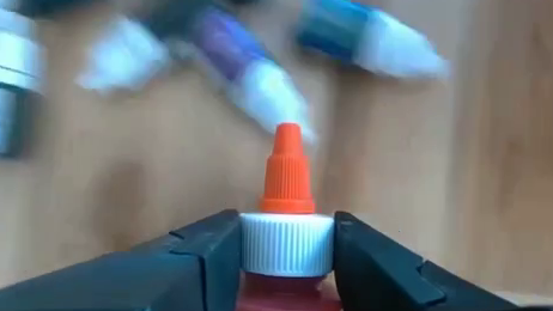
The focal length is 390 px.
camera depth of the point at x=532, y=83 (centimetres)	14
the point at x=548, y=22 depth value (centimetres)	14
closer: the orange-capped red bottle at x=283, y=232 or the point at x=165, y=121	orange-capped red bottle at x=283, y=232
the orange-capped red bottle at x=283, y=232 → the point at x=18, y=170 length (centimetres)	10
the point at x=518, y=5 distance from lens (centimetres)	14
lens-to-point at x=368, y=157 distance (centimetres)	14
